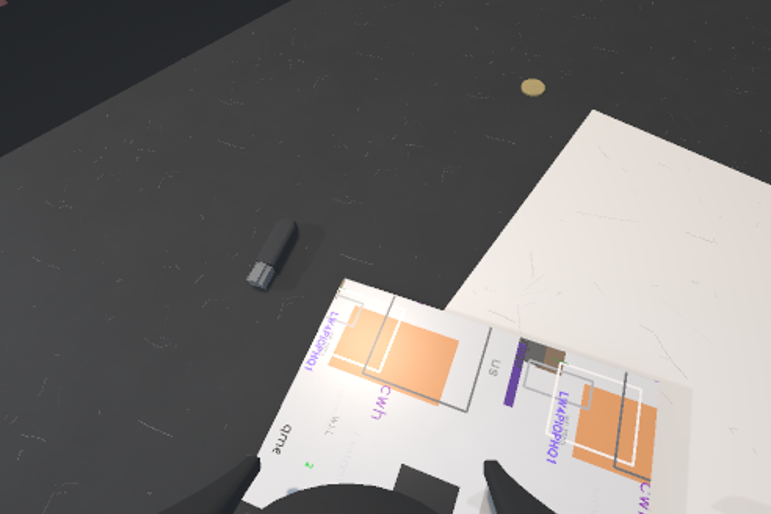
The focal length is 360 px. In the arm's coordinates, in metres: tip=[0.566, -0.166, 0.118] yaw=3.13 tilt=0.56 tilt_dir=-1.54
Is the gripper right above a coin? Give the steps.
Coin: pixel (533, 86)
Where the gripper would land: (380, 463)
Gap right in the image: about 0.125 m
Gap up in the image: about 0.310 m
Image right, in the arm's axes = (cos(yaw), sin(yaw)) = (cos(3.13), sin(3.13)) = (-1.000, 0.012)
Image up, in the arm's axes = (-sin(yaw), cos(yaw)) = (-0.012, -1.000)
Move = gap right * image right + gap up * image up = 0.125 * (-1.000, 0.012) + 0.310 * (-0.012, -1.000) = (-0.129, -0.308) m
Target = tip + move = (0.566, -0.166) + (-0.129, -0.308) = (0.437, -0.474) m
Distance to move = sqrt((-0.129)^2 + (-0.308)^2) = 0.334 m
Lined up (within 0.02 m)? 0.334 >= 0.02, so no
